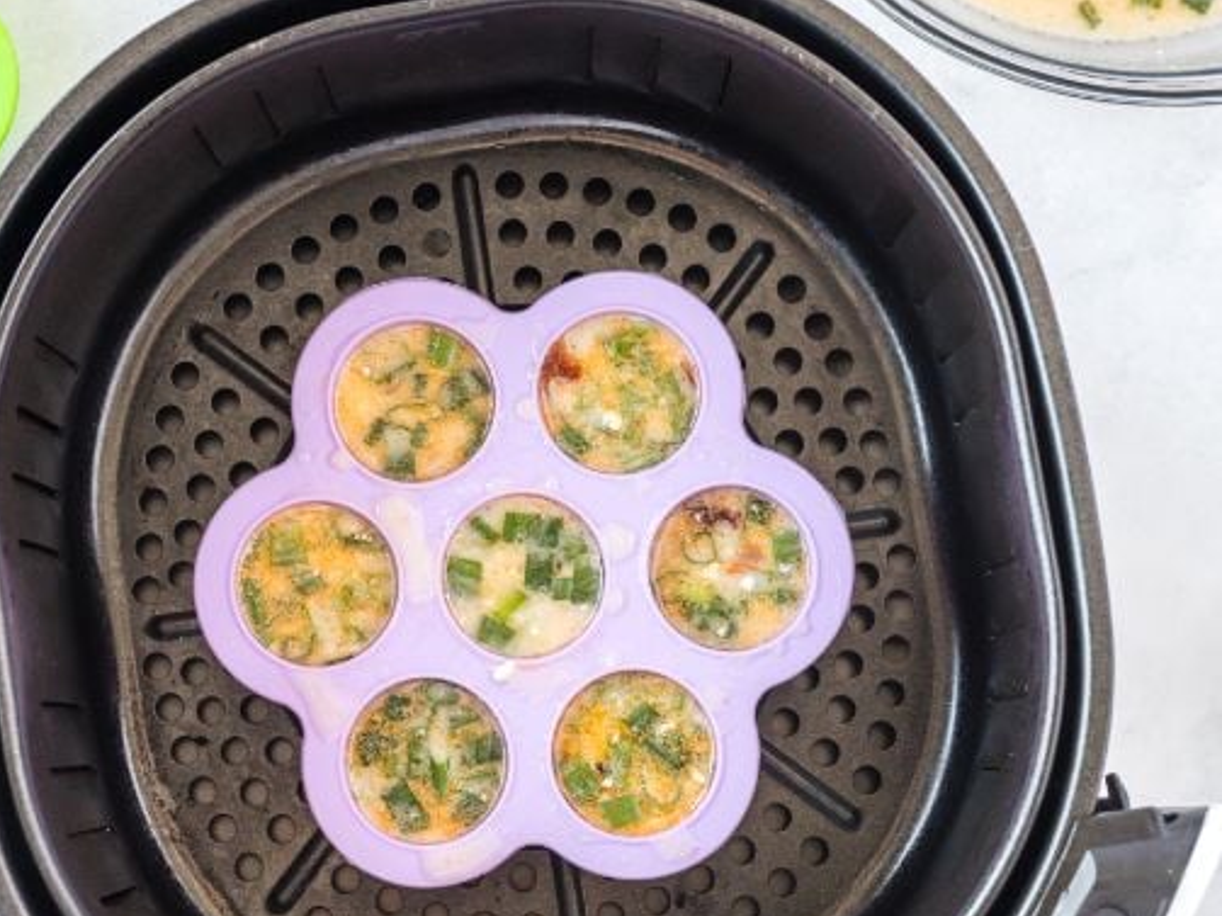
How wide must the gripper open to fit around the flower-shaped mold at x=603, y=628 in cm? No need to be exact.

Around 16cm across.

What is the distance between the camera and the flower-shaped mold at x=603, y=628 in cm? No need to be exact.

I'd say 78cm.

